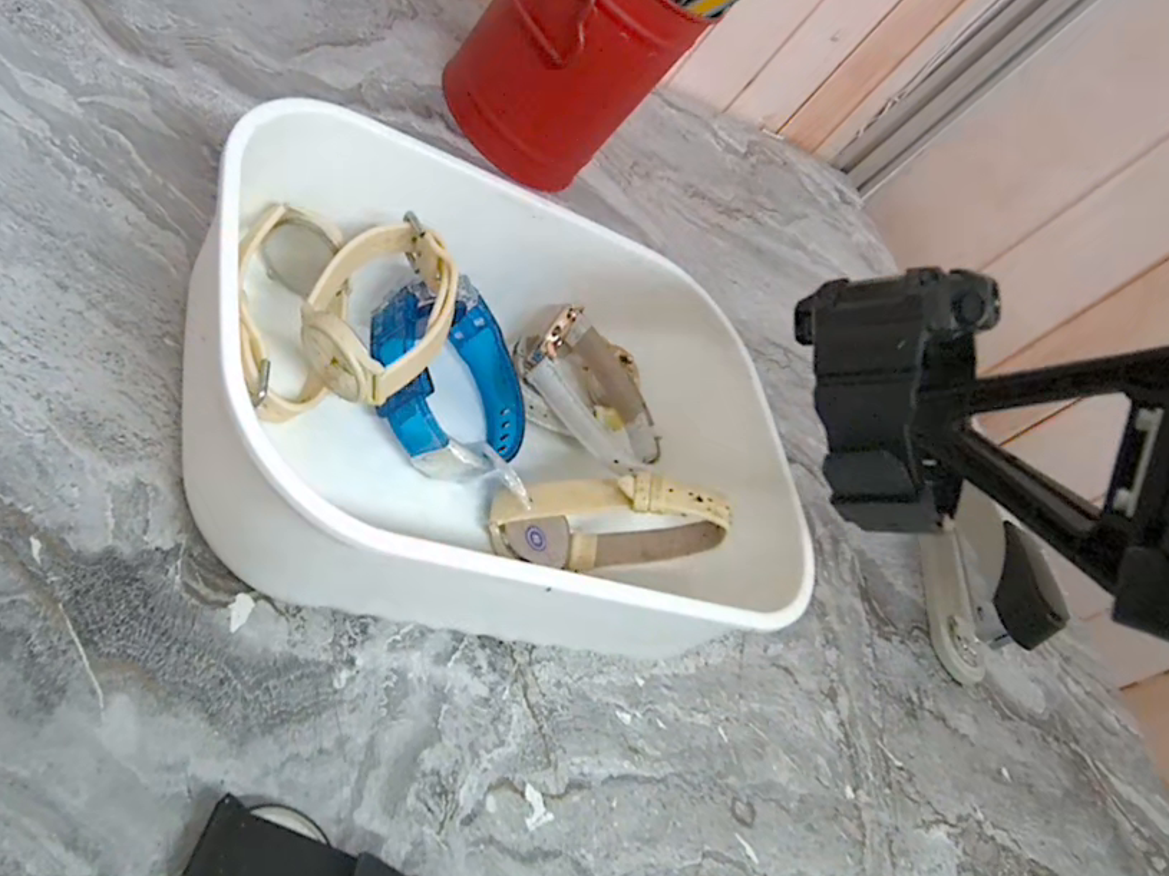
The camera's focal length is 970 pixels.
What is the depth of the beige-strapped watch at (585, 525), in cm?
34.8
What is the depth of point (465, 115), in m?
0.49
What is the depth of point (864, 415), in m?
0.28
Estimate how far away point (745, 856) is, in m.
0.36
